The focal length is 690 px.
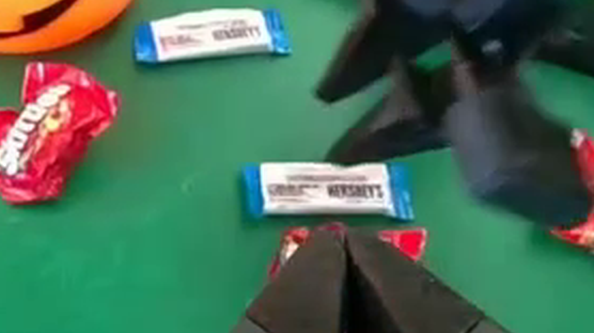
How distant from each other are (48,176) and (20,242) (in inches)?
1.38

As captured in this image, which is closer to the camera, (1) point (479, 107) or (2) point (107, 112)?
(1) point (479, 107)

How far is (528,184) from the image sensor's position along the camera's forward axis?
20.9 centimetres

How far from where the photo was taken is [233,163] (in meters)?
0.38

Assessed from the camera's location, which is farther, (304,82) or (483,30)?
(304,82)

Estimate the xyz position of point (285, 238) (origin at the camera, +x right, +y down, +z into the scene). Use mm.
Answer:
(-6, 37, 363)

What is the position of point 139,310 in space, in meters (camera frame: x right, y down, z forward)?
(-0.075, 0.068, 0.330)

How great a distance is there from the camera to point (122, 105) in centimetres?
39.3

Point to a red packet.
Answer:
[411, 242]

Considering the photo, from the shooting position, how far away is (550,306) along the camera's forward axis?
0.37m

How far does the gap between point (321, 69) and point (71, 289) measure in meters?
0.20

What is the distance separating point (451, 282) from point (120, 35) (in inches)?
9.59

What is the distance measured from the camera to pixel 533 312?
36.5 cm

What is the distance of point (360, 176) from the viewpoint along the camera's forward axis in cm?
38.5

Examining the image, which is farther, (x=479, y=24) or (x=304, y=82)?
(x=304, y=82)

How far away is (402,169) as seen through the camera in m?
0.40

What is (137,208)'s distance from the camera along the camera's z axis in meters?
0.36

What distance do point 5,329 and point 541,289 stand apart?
0.27 metres
